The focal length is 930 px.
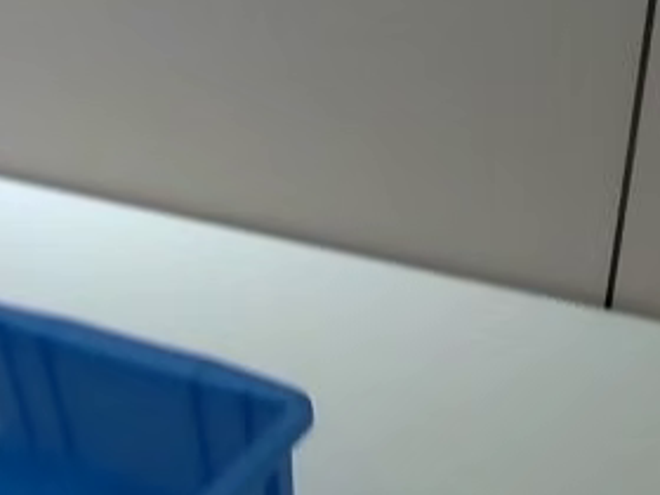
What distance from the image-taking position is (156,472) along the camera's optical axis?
1.336 ft

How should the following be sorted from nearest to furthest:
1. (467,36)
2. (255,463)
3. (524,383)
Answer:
(255,463)
(524,383)
(467,36)

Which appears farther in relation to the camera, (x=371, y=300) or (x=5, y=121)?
(x=5, y=121)

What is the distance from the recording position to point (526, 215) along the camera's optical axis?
544mm

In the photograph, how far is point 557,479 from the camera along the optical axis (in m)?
0.41

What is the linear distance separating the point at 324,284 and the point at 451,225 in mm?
86

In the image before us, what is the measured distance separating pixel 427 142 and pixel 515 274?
9.7cm

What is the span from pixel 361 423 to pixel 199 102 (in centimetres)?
25.9

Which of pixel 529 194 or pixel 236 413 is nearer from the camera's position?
pixel 236 413

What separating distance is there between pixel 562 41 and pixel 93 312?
0.996 feet

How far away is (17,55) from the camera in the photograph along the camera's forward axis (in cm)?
66.7

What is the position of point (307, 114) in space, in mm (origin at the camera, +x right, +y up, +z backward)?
(-12, 81, -585)

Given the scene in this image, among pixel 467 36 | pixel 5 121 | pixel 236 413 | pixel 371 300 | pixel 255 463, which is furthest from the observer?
pixel 5 121

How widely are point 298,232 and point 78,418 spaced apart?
0.24 metres

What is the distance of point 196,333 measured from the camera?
53.1cm

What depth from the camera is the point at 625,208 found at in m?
0.51

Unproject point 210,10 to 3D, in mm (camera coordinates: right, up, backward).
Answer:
(-69, 140, -584)

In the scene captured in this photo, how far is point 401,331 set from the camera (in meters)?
0.53

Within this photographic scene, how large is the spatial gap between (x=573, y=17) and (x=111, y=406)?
0.982ft

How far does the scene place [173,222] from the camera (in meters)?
0.64

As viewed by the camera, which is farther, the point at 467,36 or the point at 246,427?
the point at 467,36

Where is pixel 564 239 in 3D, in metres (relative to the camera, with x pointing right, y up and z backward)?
(0.139, 0.005, -0.540)

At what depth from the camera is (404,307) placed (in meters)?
0.54
